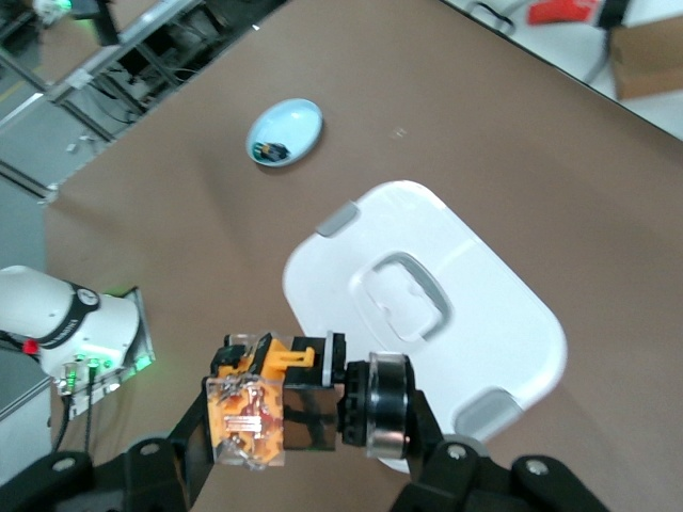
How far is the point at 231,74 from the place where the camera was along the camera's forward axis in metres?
1.15

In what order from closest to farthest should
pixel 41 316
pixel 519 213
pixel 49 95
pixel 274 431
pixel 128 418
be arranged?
pixel 274 431
pixel 519 213
pixel 41 316
pixel 128 418
pixel 49 95

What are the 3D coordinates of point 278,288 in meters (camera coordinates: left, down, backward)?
(0.121, 0.056, -0.758)

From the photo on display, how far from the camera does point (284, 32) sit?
114.2 cm

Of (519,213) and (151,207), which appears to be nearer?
(519,213)

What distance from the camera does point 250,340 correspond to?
0.460ft

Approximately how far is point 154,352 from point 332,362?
30.70 inches

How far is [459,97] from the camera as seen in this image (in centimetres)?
79.5

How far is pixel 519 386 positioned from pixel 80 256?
1044 millimetres

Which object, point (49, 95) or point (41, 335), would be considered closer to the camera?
point (41, 335)

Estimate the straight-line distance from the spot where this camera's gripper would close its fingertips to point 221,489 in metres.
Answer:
0.58

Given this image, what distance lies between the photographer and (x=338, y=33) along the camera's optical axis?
1042 millimetres

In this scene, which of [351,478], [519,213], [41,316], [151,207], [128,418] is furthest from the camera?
[151,207]

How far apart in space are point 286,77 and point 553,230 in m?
0.75

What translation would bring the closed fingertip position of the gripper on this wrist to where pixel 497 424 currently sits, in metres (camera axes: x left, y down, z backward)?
(-0.206, 0.151, -0.357)

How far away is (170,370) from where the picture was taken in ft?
2.52

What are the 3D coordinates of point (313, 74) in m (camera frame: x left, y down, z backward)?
(0.075, -0.448, -1.004)

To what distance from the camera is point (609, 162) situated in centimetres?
62.4

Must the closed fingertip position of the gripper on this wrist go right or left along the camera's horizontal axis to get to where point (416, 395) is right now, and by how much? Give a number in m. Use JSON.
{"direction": "right", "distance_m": 0.037}

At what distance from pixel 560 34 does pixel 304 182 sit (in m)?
0.56

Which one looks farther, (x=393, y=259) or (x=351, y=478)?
(x=393, y=259)

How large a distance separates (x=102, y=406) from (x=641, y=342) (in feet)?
2.96

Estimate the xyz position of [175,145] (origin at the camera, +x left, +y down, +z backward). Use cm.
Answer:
(45.0, -29.9, -109.7)

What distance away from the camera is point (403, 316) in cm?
63.4

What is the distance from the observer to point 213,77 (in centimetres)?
117.9

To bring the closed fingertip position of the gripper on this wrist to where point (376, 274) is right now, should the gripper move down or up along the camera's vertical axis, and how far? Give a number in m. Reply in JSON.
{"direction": "up", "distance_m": 0.032}

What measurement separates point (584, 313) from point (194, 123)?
3.342 ft
